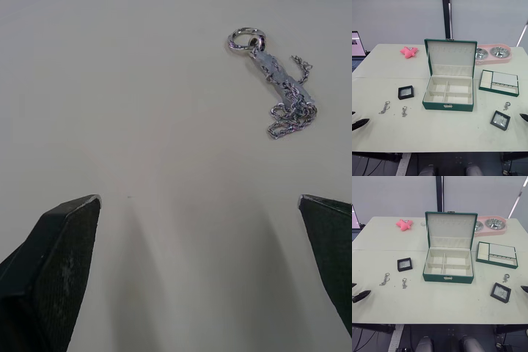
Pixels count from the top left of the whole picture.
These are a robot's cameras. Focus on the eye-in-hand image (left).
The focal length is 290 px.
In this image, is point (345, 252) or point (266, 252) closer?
point (345, 252)

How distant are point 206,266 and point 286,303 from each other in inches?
1.31

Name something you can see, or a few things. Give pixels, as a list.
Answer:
- chain [275,80]

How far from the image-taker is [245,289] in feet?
0.376

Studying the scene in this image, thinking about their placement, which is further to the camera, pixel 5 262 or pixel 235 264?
pixel 235 264

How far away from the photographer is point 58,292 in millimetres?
64

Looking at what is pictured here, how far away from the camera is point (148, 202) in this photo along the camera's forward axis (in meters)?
0.136

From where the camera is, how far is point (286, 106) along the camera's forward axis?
0.475 ft

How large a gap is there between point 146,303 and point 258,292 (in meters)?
0.045

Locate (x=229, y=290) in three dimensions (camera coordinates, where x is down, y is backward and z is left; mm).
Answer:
(46, -115, -21)

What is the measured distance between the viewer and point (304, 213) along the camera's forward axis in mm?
96

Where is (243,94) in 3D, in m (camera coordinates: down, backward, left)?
(-0.044, -0.157, -0.037)

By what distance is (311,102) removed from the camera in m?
0.140

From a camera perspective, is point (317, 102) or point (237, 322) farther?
point (317, 102)

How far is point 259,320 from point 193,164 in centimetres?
7.2

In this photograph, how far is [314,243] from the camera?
0.091 m

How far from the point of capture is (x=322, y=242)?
0.086 meters
